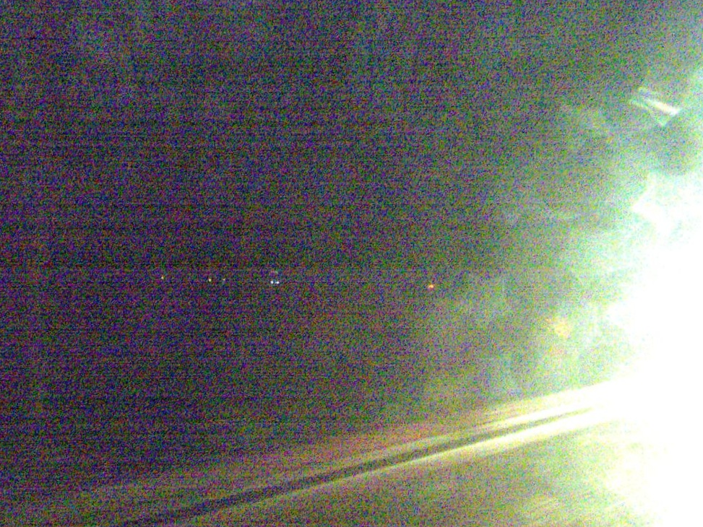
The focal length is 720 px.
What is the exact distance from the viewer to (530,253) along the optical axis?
46.0ft

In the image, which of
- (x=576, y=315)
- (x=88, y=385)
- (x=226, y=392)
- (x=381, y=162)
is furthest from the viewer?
(x=381, y=162)

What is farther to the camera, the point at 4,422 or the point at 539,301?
the point at 4,422

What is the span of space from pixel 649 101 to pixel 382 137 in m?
10.4

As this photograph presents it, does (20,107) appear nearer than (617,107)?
Yes

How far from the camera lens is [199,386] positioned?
8838 millimetres

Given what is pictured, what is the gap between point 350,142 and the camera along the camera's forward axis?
112 feet

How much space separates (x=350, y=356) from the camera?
33.6 ft

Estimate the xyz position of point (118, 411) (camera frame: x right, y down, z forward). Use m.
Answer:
(-6.37, 3.89, 18.80)

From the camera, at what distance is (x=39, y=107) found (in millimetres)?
6359

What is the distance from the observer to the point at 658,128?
27.9m

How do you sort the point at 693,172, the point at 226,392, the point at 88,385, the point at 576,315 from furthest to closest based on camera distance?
1. the point at 693,172
2. the point at 576,315
3. the point at 226,392
4. the point at 88,385

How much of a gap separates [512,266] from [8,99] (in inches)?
384

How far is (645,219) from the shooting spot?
29077mm

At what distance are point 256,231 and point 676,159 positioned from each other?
70.5 ft

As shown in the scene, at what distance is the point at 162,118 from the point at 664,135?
927 inches

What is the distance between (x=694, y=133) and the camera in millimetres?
27201

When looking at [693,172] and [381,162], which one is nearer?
[693,172]

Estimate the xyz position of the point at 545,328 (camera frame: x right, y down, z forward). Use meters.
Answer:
(3.95, 1.33, 15.62)

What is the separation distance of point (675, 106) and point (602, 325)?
617 inches

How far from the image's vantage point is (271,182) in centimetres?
4615

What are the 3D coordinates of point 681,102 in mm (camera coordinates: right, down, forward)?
(11396, -5388, 27162)

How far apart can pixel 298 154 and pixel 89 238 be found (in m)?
39.3
